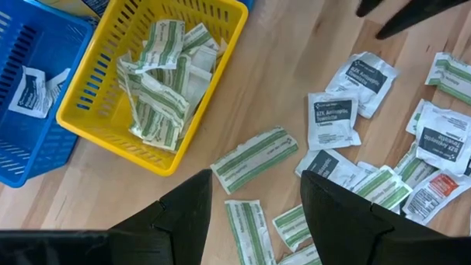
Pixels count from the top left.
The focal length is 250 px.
Query: Can you tell me whether the green-and-white strip packet at x=263, y=151 or the blue bin at x=38, y=38 is closer to the gripper's fingertips?
[A] the blue bin
[B] the green-and-white strip packet
Result: B
Query: From the gripper, is the yellow bin at x=93, y=113 toward the left or right edge of the image?
[A] right
[B] left
Result: B
Query: To land on the yellow bin at x=93, y=113, should the blue bin at x=38, y=38 move up or down on screen?
[A] down
[B] up
Result: A
Query: Does the gripper overshoot the yellow bin at x=93, y=113 with its fingertips when it advances 9 inches in its pointing direction?
[A] Yes
[B] No
Result: A
